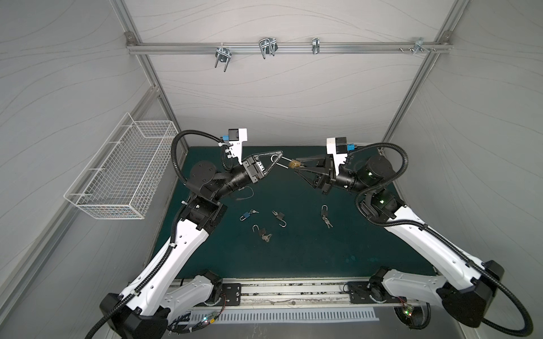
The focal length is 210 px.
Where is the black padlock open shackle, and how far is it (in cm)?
(280, 215), 95.1 cm
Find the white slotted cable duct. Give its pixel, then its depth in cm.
(197, 316), 71.3 cm
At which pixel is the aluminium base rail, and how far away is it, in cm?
(225, 293), 74.8 cm
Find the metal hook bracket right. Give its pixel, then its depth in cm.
(418, 45), 78.4 cm
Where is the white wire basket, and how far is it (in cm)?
(124, 176), 70.4 cm
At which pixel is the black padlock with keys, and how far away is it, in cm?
(262, 232), 90.3 cm
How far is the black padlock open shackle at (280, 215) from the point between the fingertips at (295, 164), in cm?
46.1
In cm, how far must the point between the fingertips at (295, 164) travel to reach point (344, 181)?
13.5
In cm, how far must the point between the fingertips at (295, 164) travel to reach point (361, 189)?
18.2
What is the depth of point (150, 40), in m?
0.823
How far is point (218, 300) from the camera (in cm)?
72.5
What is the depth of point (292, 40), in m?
0.820
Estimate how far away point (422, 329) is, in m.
0.688
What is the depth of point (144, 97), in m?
0.881
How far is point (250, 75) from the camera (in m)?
0.925
